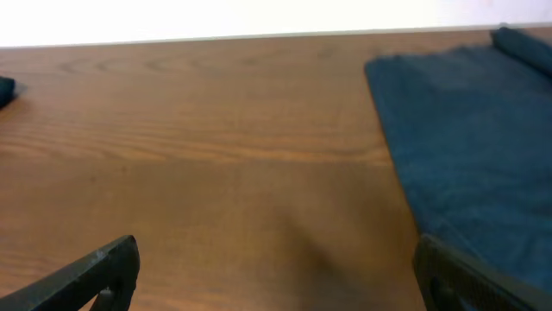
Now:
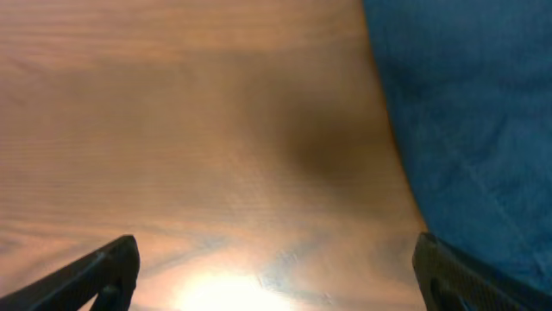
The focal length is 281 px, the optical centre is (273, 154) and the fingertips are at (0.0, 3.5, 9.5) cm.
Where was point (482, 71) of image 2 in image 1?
[498, 196]
